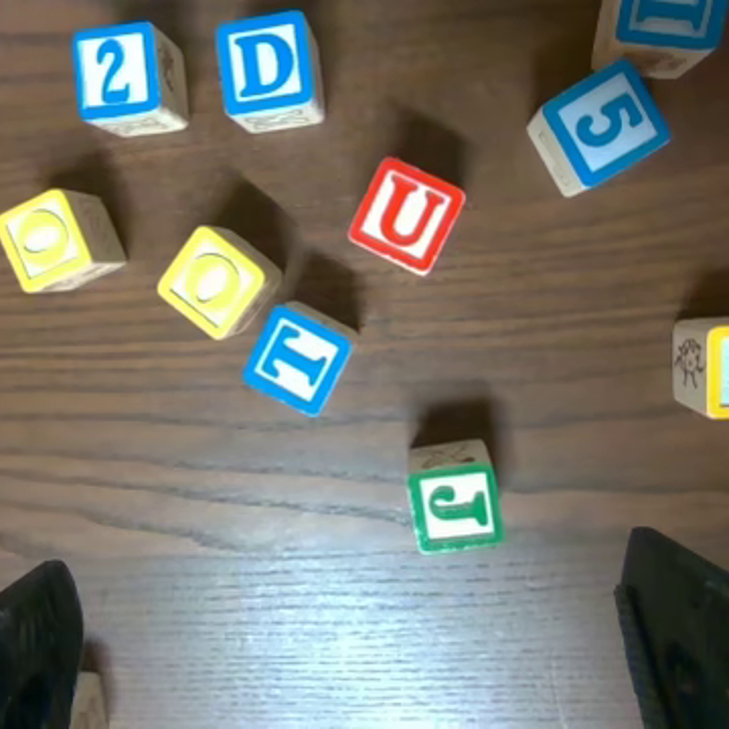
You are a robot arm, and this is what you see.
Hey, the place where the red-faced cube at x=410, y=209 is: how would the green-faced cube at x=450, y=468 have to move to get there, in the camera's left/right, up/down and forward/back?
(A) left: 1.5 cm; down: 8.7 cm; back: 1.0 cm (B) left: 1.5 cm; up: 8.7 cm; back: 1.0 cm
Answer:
(B) left: 1.5 cm; up: 8.7 cm; back: 1.0 cm
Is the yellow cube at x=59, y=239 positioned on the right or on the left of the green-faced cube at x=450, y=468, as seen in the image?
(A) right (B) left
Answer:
(B) left
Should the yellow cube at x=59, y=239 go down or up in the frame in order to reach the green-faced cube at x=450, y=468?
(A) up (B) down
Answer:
(B) down
